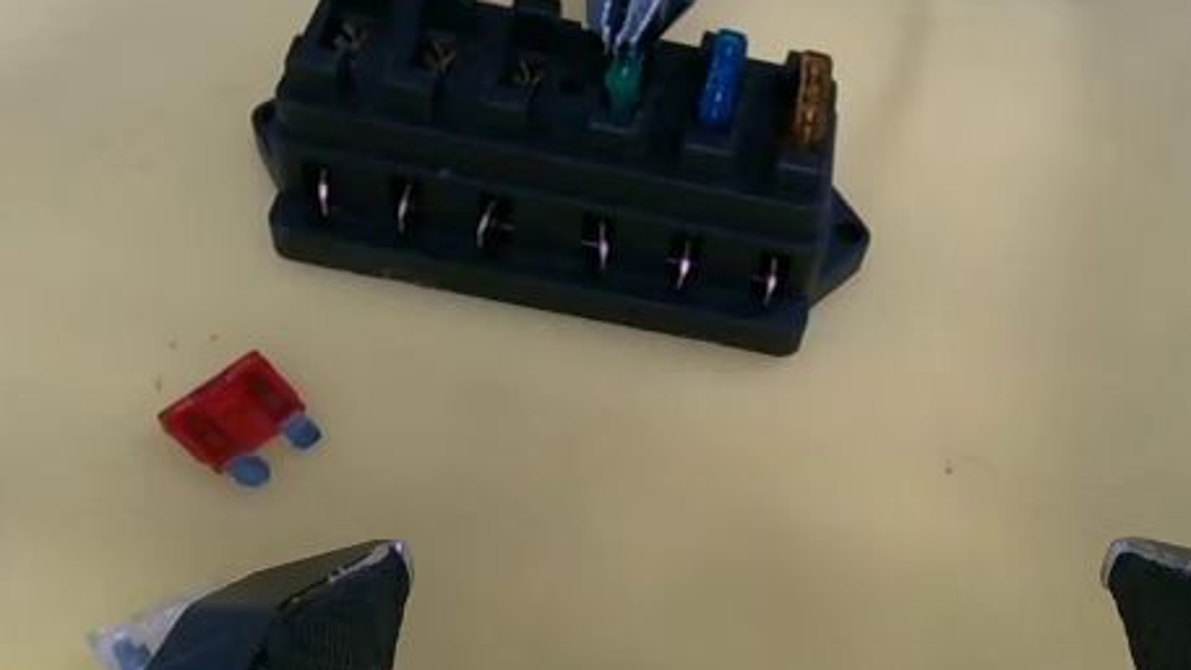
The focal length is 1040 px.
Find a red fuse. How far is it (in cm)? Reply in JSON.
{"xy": [241, 418], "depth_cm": 16.8}
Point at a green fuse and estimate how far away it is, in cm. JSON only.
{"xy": [616, 79], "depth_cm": 17.1}
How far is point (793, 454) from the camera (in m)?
0.185
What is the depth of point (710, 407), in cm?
18.9
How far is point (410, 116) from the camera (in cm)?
17.3
